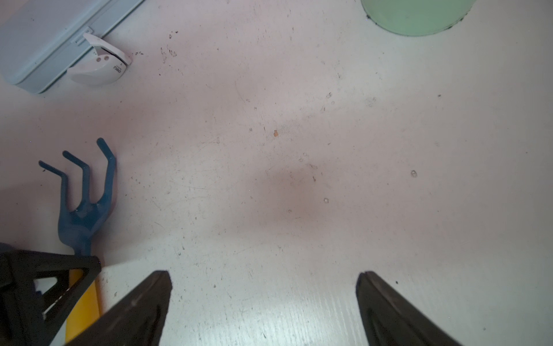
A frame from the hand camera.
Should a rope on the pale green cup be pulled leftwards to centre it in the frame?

Yes

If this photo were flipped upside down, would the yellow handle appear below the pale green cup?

No

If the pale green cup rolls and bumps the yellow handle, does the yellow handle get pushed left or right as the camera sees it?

Left

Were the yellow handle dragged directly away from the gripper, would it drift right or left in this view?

Left

